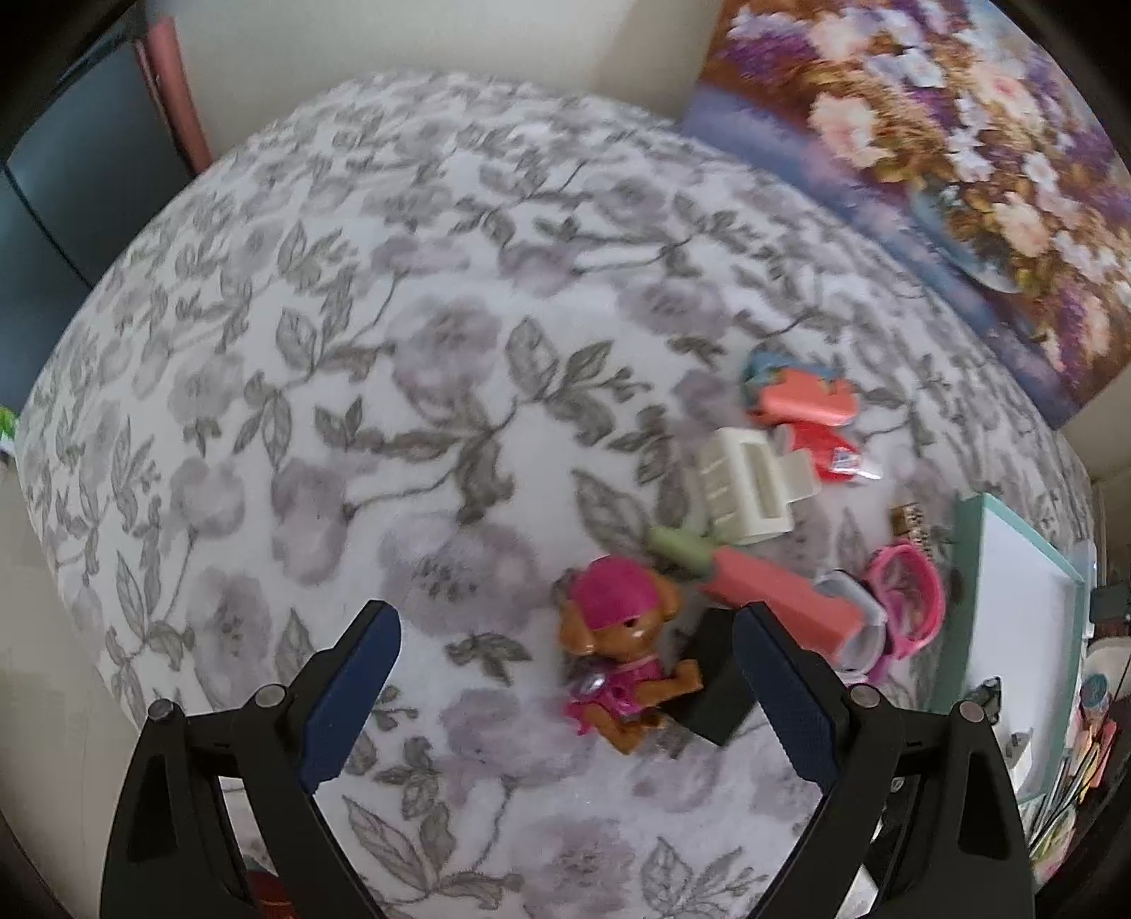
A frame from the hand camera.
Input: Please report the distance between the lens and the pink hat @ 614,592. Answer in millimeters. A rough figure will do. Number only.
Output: 156
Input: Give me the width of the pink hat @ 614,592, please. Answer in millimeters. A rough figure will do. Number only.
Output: 29
